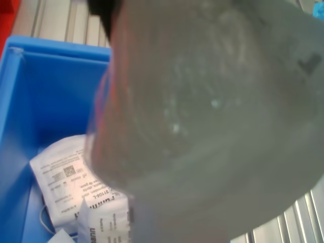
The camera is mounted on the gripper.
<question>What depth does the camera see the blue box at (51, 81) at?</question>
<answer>Looks like 24.6 cm.</answer>
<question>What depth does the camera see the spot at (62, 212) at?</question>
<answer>Looks like 25.3 cm.</answer>
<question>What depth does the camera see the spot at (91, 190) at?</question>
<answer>Looks like 26.9 cm.</answer>
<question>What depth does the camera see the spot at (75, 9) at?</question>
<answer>Looks like 41.2 cm.</answer>
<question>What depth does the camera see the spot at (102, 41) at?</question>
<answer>Looks like 39.7 cm.</answer>
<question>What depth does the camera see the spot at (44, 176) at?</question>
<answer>Looks like 26.6 cm.</answer>
